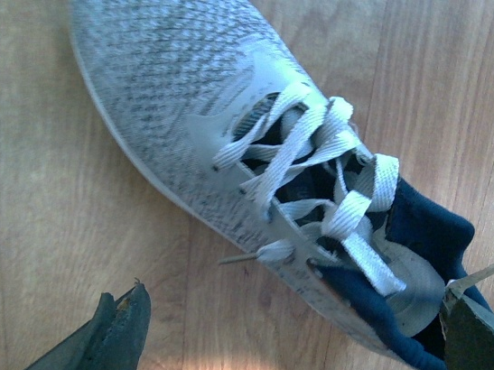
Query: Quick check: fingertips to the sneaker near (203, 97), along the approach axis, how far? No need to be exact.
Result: 0.07 m forward.
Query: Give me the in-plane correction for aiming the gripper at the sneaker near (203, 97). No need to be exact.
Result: Go 0.03 m to the left and 0.04 m up.
